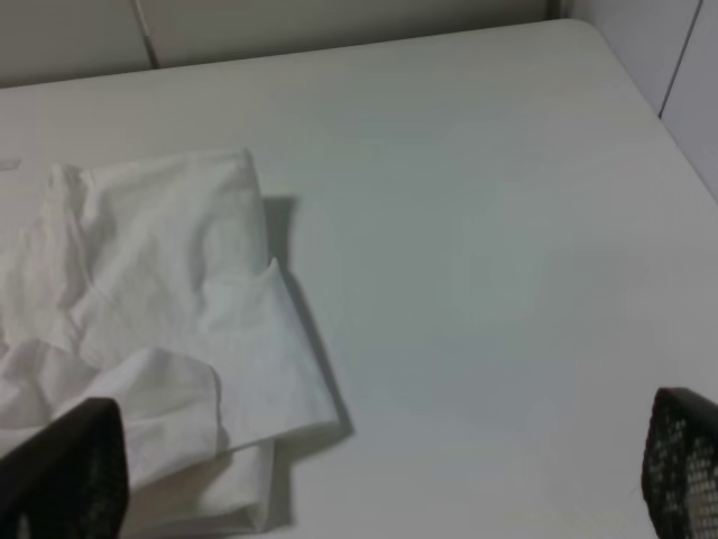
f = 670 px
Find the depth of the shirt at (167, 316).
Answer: Roughly 45.3 cm
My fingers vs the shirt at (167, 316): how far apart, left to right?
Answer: 13.0 cm to the left
